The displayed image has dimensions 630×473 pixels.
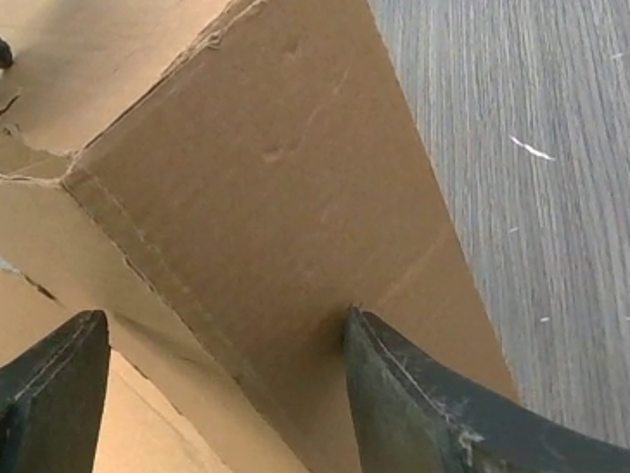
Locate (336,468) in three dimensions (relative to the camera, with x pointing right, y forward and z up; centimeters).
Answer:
(0.5, 16.1, -5.4)

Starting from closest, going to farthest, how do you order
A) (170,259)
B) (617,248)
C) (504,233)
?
(170,259), (617,248), (504,233)

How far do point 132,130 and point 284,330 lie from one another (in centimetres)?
5.3

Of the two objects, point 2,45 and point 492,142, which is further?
point 492,142

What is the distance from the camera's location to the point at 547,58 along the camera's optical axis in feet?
1.077

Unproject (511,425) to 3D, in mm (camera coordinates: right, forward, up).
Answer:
(23, 84, -22)

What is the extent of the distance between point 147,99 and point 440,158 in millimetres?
236

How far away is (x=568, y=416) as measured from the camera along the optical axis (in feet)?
0.758

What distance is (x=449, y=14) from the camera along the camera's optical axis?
1.254ft

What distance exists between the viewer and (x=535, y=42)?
0.338 m

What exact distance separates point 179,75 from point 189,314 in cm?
4.2

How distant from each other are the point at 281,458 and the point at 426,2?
309 mm

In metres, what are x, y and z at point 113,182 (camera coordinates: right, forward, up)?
(-0.032, 0.104, 0.008)

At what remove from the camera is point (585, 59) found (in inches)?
12.45

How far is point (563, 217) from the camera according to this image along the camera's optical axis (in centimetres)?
27.5

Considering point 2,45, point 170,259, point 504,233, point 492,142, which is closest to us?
point 170,259

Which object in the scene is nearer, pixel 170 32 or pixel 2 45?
pixel 170 32

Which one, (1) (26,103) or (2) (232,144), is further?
(1) (26,103)

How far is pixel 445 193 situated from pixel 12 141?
0.700ft

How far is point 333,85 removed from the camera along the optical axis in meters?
0.130

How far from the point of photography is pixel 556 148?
29.6cm

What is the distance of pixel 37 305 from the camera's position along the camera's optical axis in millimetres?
385

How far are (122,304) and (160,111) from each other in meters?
0.051
